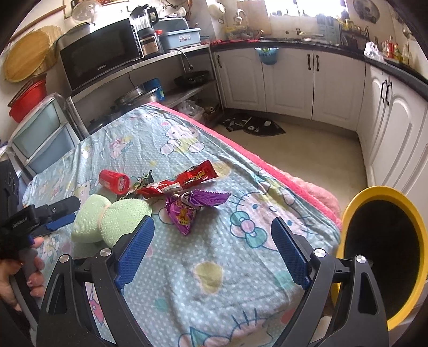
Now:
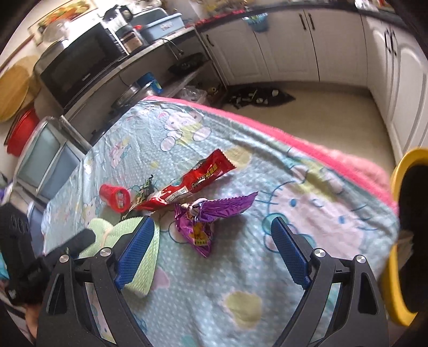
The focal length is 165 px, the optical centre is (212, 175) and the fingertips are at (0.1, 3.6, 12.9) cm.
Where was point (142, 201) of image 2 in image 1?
[142, 187]
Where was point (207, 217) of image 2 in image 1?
[194, 202]
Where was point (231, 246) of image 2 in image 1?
[205, 229]
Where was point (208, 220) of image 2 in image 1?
[194, 204]
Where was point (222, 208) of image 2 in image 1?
[205, 198]
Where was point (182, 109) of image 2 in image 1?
[183, 123]
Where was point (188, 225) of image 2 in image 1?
[176, 210]
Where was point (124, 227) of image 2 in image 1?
[124, 203]
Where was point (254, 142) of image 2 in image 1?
[235, 161]
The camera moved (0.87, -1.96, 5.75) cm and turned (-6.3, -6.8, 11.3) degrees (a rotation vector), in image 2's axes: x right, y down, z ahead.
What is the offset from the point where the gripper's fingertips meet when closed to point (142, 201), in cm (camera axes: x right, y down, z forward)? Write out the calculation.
Same point in image 1: (142, 187)
Lens distortion: small
Corrected for the turn = (142, 187) rotated by (6.3, 6.8, -11.3) degrees = (166, 180)
Disparity in x = 166 - 142 = 24 px
Pixels from centre = 166 - 212 = -46 px
Depth = (focal length * move right - pixels from centre * move ahead) / disparity = (165 * 0.87 - (-46) * 5.75) / 24 = (143.55 - (-264.5)) / 24 = 408.05 / 24 = 17.0 cm
Right of the camera: about -7.8 cm
Down from the camera: about 2.9 cm
Offset = (right, down, depth) - fingertips = (-7.8, 2.9, 17.0) - (0.1, 3.6, 12.9) = (-7.9, -0.7, 4.1) cm
Would closing now pinch that exact spot? no
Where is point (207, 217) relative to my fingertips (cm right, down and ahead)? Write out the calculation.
Same point in image 1: (194, 202)
Lens distortion: small
Corrected for the turn = (194, 202) rotated by (6.3, 6.8, -11.3) degrees = (217, 185)
Disparity in y = 185 - 217 = -32 px
Pixels from centre = 185 - 175 = 10 px
Depth = (focal length * move down - pixels from centre * move ahead) / disparity = (165 * (-1.96) - 10 * 5.75) / (-32) = (-323.4 - 57.5) / (-32) = -380.9 / (-32) = 11.9 cm
Right of the camera = (x - centre x) * depth / focal length = (207 - 212) * 11.9 / 165 = -0.4 cm
Down from the camera = (y - centre y) * depth / focal length = (217 - 175) * 11.9 / 165 = 3.0 cm
Offset = (right, down, depth) - fingertips = (-0.4, 3.0, 11.9) - (0.1, 3.6, 12.9) = (-0.5, -0.6, -1.0) cm
Would closing now pinch that exact spot? yes
